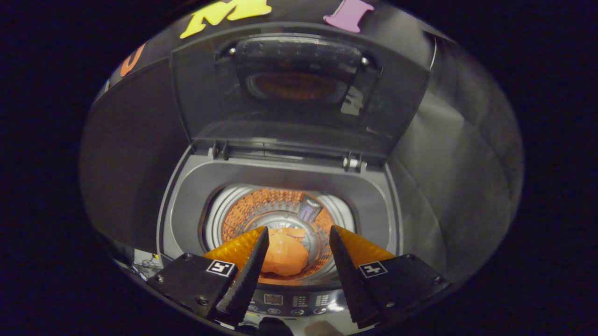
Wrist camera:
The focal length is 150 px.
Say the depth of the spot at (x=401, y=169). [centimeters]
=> 53.0 cm.
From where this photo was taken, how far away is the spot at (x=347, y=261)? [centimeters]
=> 8.0 cm.
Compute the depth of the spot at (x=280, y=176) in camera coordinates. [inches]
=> 8.3 in.
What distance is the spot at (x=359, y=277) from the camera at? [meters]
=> 0.058 m.
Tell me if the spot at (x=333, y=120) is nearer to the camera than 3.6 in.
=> No.
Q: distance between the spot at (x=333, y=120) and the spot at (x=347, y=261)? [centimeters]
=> 18.8 cm.
